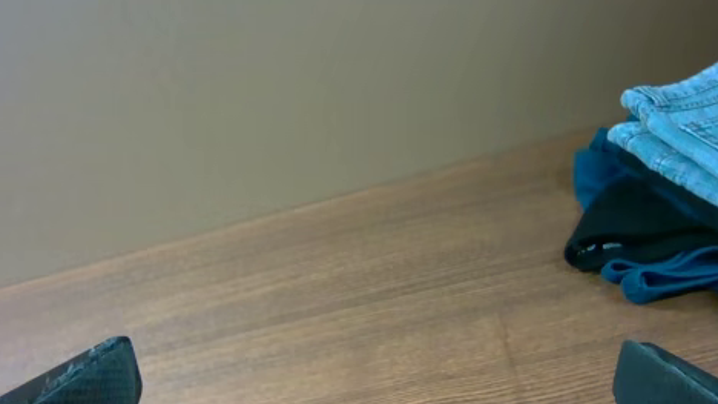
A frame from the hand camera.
The z-distance from the camera to the plain wall at (286, 45) is 0.545 m.
The surface at (109, 165) sits 0.610 m from the camera.
The photo places the surface at (203, 20) at a depth of 0.532 m.
Measured from the camera, the surface at (425, 214) is 0.529 m away.
The distance from the camera to the surface at (490, 137) is 0.601 m.
The photo places the surface at (89, 128) at a depth of 0.588 m.
Measured from the camera, the surface at (401, 88) is 0.571 m away.
